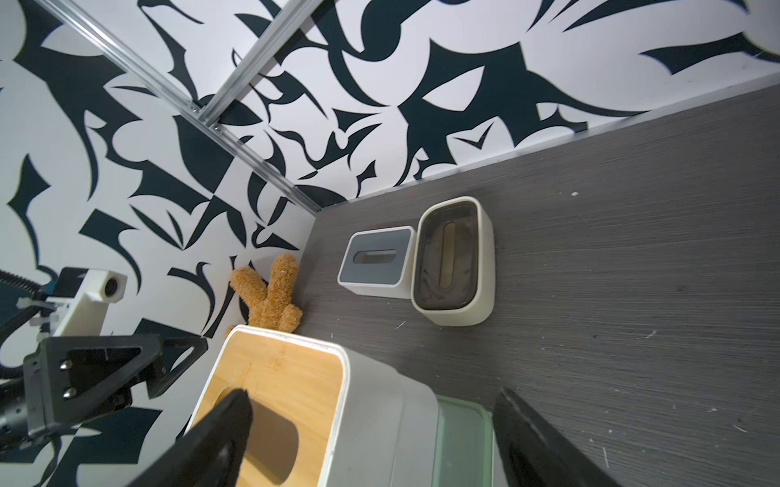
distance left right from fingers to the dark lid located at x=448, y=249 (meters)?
Right: 0.118 meters.
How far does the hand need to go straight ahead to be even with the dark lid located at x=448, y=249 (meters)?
0.346 meters.
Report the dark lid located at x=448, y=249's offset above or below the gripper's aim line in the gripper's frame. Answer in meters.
Down: 0.122 meters.
